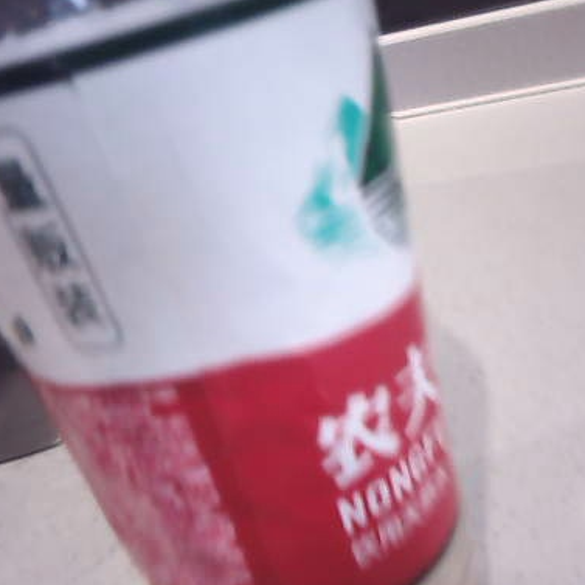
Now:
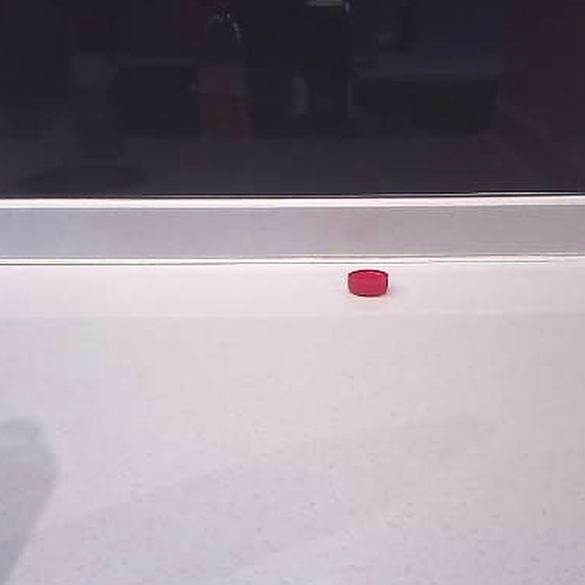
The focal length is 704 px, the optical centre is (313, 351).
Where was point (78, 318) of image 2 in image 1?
[419, 177]
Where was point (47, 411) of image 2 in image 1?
[432, 288]
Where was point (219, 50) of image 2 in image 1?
out of view
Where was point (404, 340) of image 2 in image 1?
out of view
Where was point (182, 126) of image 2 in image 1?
out of view
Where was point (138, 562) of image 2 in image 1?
out of view
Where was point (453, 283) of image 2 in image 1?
out of view
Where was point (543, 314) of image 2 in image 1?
out of view
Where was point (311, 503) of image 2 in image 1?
out of view
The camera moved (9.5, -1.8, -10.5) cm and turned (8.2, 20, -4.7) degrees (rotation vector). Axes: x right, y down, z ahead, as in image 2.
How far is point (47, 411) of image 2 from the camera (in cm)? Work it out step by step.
Same point in image 1: (432, 288)
Lens distortion: small
With the camera's turn undone = (432, 288) rotated by (-8.2, -20, 4.7) degrees = (184, 390)
Disparity in x = 184 - 47 = 137 px
Pixels from centre = 184 - 313 = -129 px
Depth = (focal length * move right - pixels from centre * move ahead) / disparity = (704 * 9.5 - (-129) * (-10.5)) / 137 = (6688 - 1354.5) / 137 = 5333.5 / 137 = 38.9 cm
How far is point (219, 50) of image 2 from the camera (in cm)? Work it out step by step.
Same point in image 1: out of view, so can't triangulate
Estimated depth: about 60.2 cm
